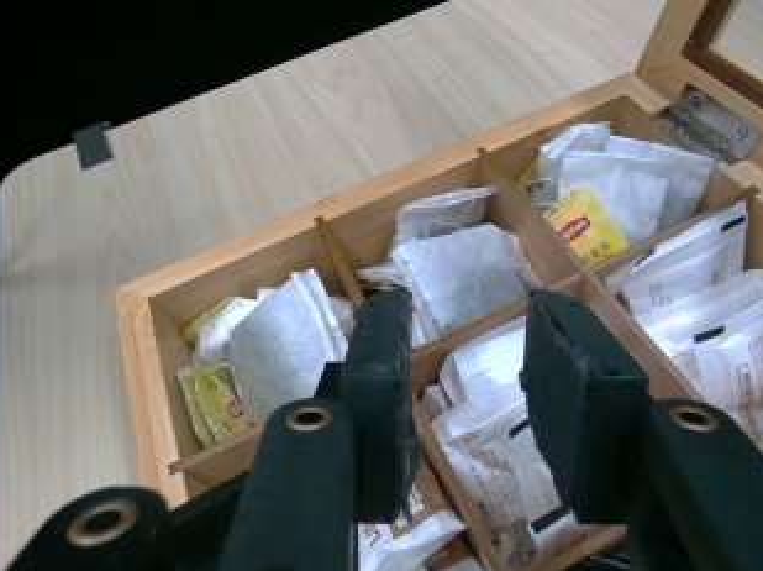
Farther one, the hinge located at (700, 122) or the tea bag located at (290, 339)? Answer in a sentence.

Of the hinge located at (700, 122) and the tea bag located at (290, 339), the one farther from the camera is the hinge.

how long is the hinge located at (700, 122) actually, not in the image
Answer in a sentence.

Judging from the image, the hinge located at (700, 122) is about 3.5 centimetres long.

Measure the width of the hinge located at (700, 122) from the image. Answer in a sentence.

Width-wise, the hinge located at (700, 122) comes in at 1.8 centimetres.

